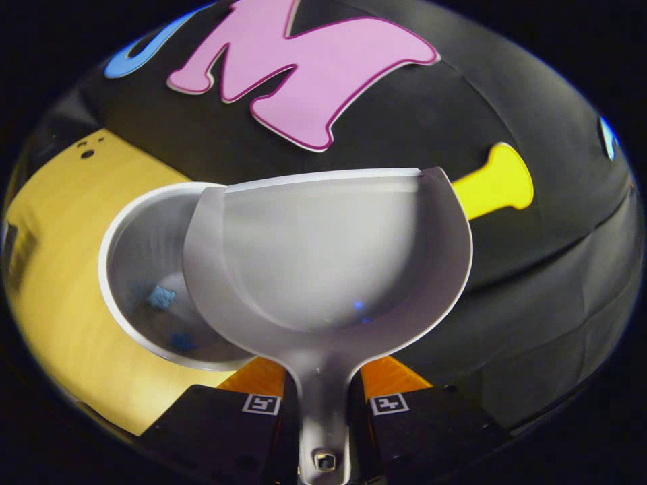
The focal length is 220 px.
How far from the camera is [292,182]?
148mm

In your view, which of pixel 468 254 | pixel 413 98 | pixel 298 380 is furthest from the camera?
pixel 413 98

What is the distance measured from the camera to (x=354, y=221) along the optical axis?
0.143 metres

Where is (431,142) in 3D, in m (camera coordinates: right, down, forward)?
(0.171, -0.181, 0.275)

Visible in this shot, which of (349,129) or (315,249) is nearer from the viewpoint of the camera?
(315,249)

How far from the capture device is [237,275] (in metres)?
0.140

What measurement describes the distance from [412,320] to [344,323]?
0.143ft

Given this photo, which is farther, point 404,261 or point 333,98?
point 333,98

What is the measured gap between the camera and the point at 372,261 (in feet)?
0.451

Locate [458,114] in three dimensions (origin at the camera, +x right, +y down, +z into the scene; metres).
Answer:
(0.207, -0.223, 0.222)

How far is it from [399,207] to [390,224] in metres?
0.017

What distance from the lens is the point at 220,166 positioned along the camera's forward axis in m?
0.401

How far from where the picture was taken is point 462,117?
223mm

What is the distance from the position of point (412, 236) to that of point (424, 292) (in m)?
0.044

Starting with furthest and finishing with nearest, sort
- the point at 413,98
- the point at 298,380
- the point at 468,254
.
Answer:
the point at 413,98, the point at 468,254, the point at 298,380

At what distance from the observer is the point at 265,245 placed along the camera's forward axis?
5.70 inches

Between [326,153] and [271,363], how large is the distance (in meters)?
0.346

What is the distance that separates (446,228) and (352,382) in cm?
12.2

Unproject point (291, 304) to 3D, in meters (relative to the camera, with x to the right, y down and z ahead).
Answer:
(-0.021, 0.047, 0.135)

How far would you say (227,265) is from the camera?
141 mm

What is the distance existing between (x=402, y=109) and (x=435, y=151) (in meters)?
0.096

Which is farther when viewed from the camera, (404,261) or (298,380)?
(404,261)

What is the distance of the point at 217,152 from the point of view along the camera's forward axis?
370mm
